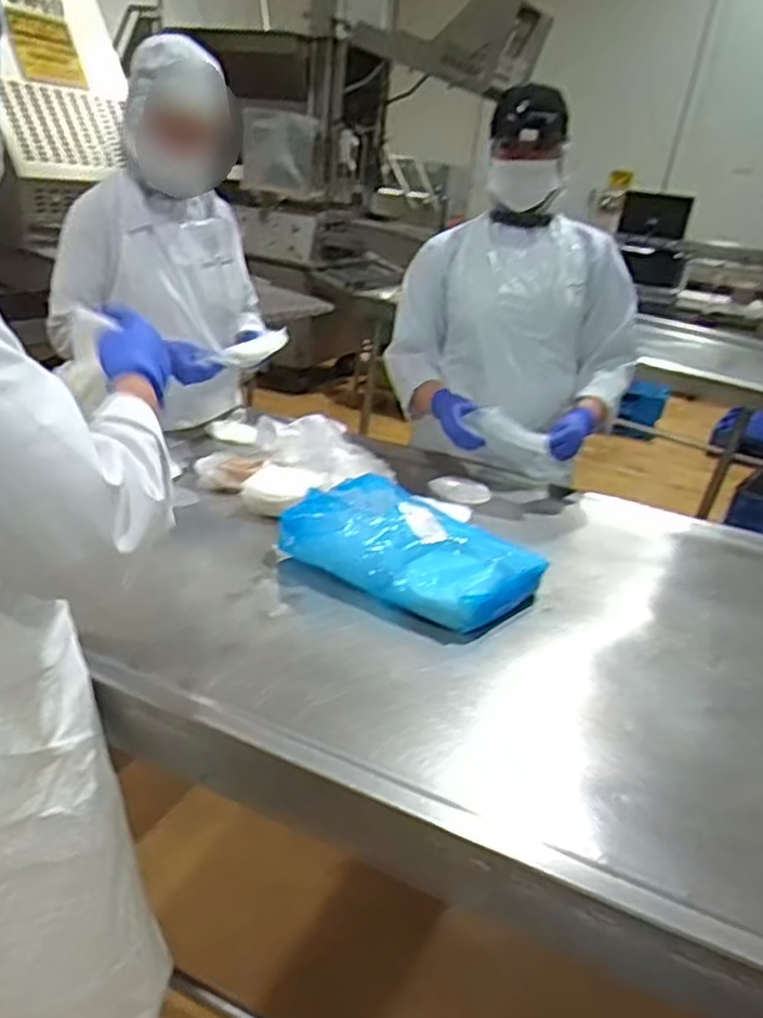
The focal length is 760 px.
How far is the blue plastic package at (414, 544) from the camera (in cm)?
123.5
